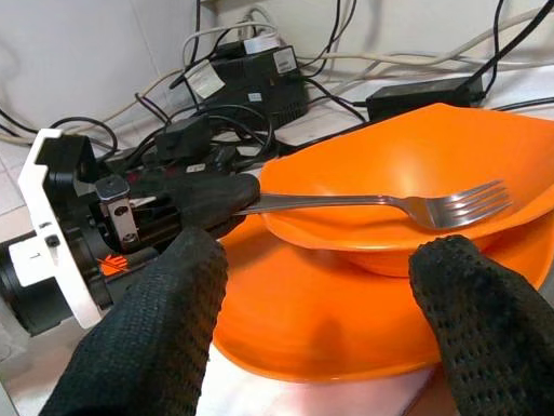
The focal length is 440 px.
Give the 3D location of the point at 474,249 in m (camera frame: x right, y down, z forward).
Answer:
(0.043, 0.009, 0.091)

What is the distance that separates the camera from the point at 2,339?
197 millimetres

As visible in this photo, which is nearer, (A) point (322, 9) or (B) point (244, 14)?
(A) point (322, 9)

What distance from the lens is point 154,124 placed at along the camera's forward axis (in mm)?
783

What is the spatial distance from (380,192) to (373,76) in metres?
0.349

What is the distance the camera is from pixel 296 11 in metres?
0.680

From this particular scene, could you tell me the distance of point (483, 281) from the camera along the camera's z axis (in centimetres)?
7.7

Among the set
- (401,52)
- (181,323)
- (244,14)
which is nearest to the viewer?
(181,323)

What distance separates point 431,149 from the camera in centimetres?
31.8

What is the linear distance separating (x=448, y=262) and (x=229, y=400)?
0.165 metres

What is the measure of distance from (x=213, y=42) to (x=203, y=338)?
29.95 inches

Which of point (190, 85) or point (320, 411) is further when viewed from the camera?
point (190, 85)

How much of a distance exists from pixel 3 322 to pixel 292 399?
135 millimetres

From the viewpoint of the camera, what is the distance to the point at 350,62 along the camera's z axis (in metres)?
0.636

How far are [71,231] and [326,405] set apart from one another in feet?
0.482

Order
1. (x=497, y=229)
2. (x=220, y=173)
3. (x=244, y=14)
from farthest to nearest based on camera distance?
1. (x=244, y=14)
2. (x=220, y=173)
3. (x=497, y=229)

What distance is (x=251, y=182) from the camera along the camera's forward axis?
25.6 cm

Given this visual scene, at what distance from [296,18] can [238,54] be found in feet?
0.361

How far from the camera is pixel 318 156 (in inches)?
13.13

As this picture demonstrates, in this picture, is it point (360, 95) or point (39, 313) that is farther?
point (360, 95)

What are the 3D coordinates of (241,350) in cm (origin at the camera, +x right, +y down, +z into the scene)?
(-1.8, 7.4, 22.3)

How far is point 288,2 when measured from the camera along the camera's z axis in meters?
0.685

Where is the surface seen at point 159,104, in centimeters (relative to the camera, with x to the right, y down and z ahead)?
(-20.5, -18.0, 76.6)
